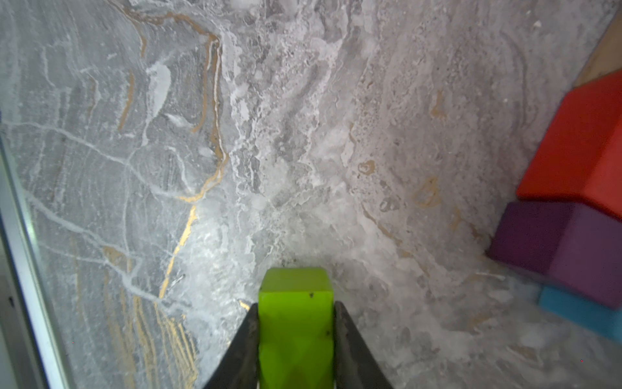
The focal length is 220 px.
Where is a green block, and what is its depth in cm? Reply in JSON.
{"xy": [296, 345], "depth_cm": 8.2}
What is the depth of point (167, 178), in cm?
11.4
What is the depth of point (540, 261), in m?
0.087
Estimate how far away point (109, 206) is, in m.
0.115
